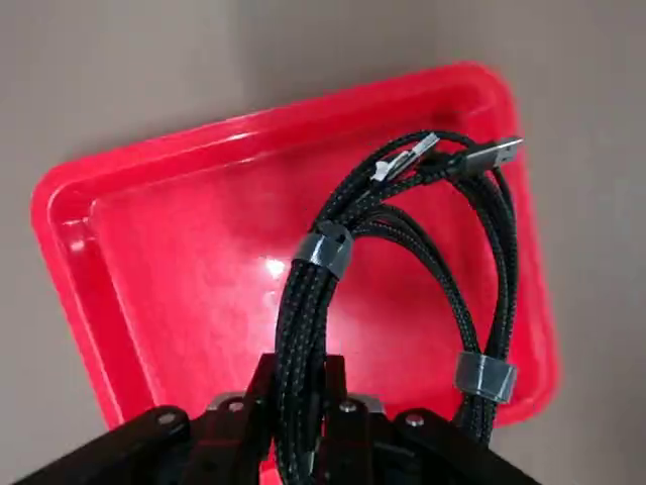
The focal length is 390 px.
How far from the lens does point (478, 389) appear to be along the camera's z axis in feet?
0.574

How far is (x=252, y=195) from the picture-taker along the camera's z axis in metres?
0.283

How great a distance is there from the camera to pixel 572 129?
0.288 meters

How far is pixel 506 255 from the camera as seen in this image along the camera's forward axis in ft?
0.586

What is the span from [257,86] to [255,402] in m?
0.226

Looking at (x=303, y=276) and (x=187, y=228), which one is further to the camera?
(x=187, y=228)

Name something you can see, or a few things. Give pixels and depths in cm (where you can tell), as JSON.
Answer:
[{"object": "larger coiled black cable", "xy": [390, 293]}, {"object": "red tray", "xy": [151, 263], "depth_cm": 28.6}, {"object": "brown table", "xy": [121, 70], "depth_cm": 26.8}]

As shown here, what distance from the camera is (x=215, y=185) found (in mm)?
281

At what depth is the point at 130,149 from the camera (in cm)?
24.4

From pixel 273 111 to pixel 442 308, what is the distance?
0.189 m

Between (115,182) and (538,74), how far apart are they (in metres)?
0.307

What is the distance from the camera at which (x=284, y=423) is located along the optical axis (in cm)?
13.4

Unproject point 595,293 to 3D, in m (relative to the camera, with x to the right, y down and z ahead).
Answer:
(0.214, 0.036, 0.307)

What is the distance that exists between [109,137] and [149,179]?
0.043 meters

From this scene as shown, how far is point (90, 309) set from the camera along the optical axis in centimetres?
26.5

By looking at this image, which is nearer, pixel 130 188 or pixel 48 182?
pixel 48 182

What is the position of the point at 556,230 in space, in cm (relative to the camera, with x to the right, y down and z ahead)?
(17.8, -1.3, 29.8)

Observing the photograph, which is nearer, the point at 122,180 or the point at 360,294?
the point at 122,180
